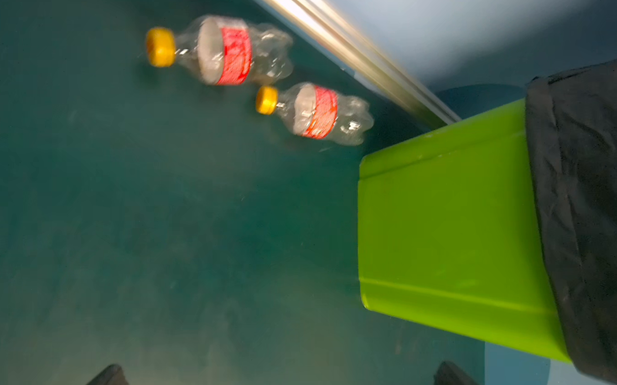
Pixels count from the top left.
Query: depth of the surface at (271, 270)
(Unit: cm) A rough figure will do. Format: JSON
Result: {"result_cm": 37}
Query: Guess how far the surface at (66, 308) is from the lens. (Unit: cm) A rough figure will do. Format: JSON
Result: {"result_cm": 24}
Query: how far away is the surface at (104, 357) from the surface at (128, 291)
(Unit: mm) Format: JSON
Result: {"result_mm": 53}
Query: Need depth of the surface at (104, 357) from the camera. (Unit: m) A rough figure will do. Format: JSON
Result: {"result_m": 0.25}
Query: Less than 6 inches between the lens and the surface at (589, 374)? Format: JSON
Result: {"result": false}
